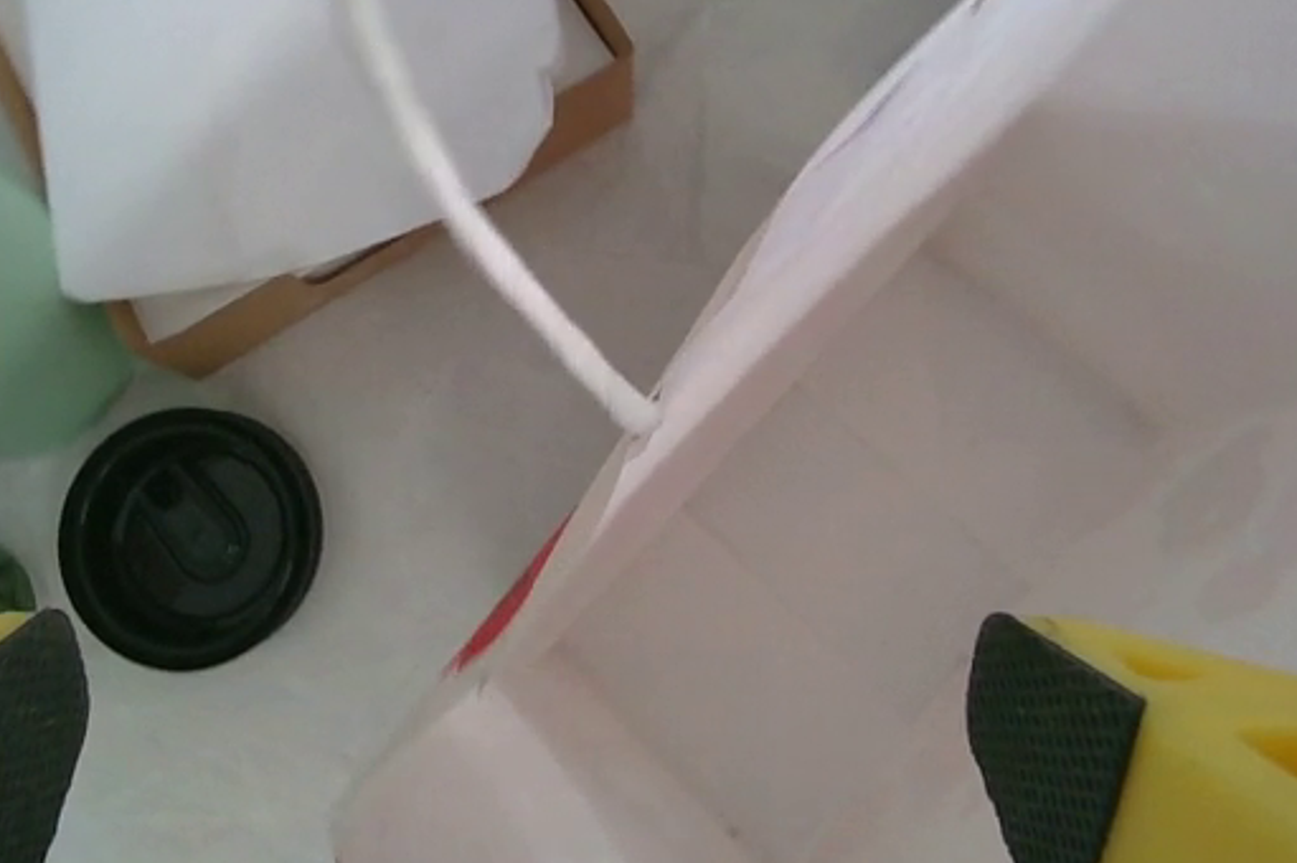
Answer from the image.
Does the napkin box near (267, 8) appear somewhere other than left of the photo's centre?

No

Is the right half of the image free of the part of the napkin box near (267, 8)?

Yes

